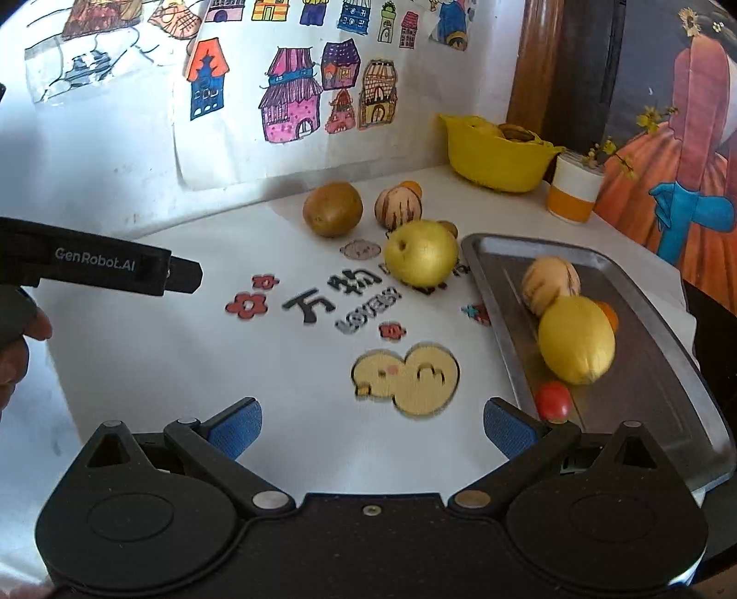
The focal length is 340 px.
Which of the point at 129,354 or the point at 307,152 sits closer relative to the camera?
the point at 129,354

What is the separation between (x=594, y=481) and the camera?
2.11 inches

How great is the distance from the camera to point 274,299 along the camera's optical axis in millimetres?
245

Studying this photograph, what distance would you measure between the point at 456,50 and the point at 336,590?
66.2 cm

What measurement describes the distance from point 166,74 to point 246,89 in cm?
8.7

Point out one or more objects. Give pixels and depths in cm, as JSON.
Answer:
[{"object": "brown pear", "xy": [332, 208], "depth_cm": 30.0}, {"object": "yellow bowl", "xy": [495, 159], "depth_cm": 45.3}, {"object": "yellow apple", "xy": [422, 252], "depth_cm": 24.3}, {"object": "lemon", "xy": [575, 340], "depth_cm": 18.6}, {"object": "striped melon", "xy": [398, 206], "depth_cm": 33.1}, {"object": "cherry tomato", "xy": [554, 402], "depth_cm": 17.4}]

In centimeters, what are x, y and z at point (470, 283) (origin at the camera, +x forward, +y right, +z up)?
(29.3, 8.6, 2.8)

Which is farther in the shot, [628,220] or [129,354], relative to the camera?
[628,220]

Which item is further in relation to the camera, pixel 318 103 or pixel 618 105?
pixel 618 105

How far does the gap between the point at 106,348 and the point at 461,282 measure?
0.28 meters

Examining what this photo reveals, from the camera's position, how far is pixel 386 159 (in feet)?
1.57

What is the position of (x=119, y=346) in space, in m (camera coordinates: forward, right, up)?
(0.180, -0.165, -0.021)

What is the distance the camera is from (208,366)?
191 mm

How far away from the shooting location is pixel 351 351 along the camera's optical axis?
216 millimetres

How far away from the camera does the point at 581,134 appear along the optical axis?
2.088 ft

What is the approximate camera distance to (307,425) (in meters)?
0.17

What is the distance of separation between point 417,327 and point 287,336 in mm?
89

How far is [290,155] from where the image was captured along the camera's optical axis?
34.7cm
